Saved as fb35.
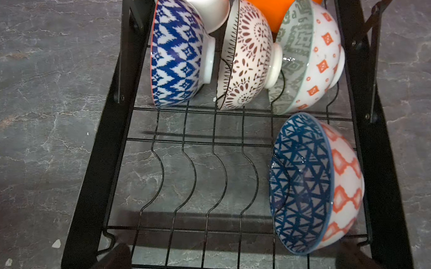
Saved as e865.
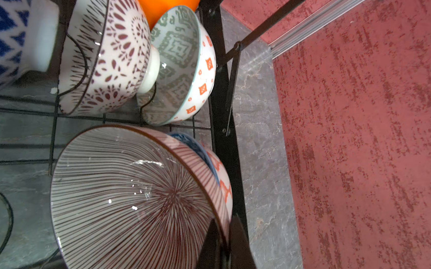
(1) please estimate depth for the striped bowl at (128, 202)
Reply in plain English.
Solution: I'd say 5.3 inches.
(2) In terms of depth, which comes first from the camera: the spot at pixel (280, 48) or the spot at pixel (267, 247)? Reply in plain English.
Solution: The spot at pixel (267, 247) is closest.
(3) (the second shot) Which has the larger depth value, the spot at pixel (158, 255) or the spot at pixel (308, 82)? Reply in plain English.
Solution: The spot at pixel (308, 82), by depth.
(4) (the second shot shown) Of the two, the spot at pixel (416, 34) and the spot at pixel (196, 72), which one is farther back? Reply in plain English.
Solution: The spot at pixel (416, 34) is further.
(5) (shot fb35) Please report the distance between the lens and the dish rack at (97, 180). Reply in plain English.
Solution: The dish rack at (97, 180) sits about 8.2 inches away.
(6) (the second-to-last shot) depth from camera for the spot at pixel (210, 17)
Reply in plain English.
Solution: That's 11.0 inches.
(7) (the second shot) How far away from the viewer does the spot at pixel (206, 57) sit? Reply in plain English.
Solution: Approximately 6.0 inches.
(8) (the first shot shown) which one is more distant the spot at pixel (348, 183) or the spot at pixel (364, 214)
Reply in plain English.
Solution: I'd go with the spot at pixel (364, 214).
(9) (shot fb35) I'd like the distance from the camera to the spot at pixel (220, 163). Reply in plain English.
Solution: Around 10.6 inches.
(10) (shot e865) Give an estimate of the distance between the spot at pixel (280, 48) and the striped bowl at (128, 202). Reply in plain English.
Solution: That's roughly 23.3 inches.
